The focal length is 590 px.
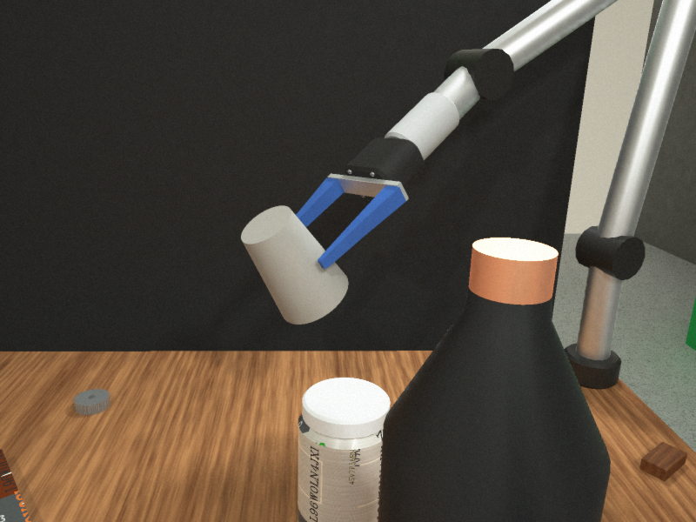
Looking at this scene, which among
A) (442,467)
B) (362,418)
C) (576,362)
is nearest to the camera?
(442,467)

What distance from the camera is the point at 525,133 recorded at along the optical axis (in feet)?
3.028

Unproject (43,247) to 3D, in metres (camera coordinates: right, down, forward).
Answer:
(-0.476, -0.021, 0.927)

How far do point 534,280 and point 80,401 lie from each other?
1.986 feet

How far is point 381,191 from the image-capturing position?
21.77 inches

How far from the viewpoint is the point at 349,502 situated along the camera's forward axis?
1.381 feet

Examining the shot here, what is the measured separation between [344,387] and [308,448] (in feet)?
0.174

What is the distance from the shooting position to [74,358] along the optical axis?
788mm

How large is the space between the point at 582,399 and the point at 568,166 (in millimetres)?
798

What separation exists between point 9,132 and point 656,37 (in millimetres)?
874

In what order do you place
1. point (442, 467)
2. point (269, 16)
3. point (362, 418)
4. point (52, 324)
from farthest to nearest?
point (52, 324), point (269, 16), point (362, 418), point (442, 467)

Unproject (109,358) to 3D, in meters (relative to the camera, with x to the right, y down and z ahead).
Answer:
(-0.318, 0.130, 0.789)

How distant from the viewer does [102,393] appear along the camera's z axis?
0.680 meters

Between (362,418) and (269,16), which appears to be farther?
(269,16)

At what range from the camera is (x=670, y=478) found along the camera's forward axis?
22.95 inches

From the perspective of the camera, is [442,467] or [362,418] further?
[362,418]

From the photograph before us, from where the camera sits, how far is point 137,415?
0.662 metres

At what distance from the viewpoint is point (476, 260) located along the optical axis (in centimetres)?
21.2

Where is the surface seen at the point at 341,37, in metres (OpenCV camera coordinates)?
(-0.010, -0.326, 0.864)

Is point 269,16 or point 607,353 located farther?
point 269,16

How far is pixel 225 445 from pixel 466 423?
0.461 metres

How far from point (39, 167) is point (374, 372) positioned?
587mm

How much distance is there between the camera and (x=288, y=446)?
615 millimetres
